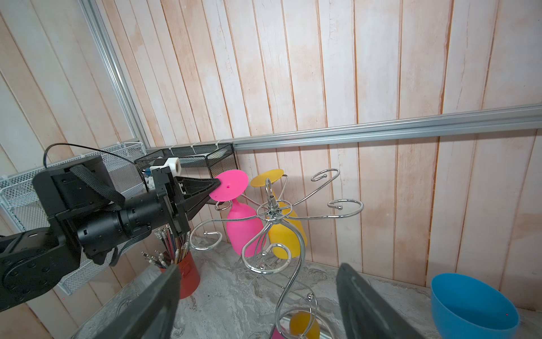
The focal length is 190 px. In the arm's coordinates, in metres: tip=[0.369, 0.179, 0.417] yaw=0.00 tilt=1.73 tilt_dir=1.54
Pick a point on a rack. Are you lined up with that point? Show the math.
Rack: at (279, 217)
Where the gripper would land if lowered straight down: below the image
Error right in the image ≈ 0.018 m
Error up in the image ≈ 0.182 m
Image right, in the arm's axes = (cos(yaw), sin(yaw)) = (cos(0.00), sin(0.00)) = (1.000, 0.000)
Image up, in the arm's axes = (-sin(yaw), cos(yaw)) = (0.000, 1.000)
Move = error right × image right + error up × image up = 0.018 × (1.000, 0.000) + 0.182 × (0.000, 1.000) = (0.018, 0.182) m
Goal = tip + move = (0.369, 0.179) + (0.018, 0.182) = (0.387, 0.361) m
Length of the move = √(0.018² + 0.182²) = 0.183 m
Lined up (within 0.02 m)? 0.183 ≥ 0.02, so no
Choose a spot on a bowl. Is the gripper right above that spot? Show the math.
Bowl: at (473, 311)
Where the gripper would land if lowered straight down: below the image
Error right in the image ≈ 0.288 m
Error up in the image ≈ 0.141 m
Image right, in the arm's axes = (cos(yaw), sin(yaw)) = (cos(0.00), sin(0.00)) = (1.000, 0.000)
Image up, in the arm's axes = (-sin(yaw), cos(yaw)) = (0.000, 1.000)
Move = error right × image right + error up × image up = 0.288 × (1.000, 0.000) + 0.141 × (0.000, 1.000) = (0.288, 0.141) m
Goal = tip + move = (0.369, 0.179) + (0.288, 0.141) = (0.657, 0.320) m
Length of the move = √(0.288² + 0.141²) = 0.321 m
Lined up (within 0.02 m)? 0.321 ≥ 0.02, so no
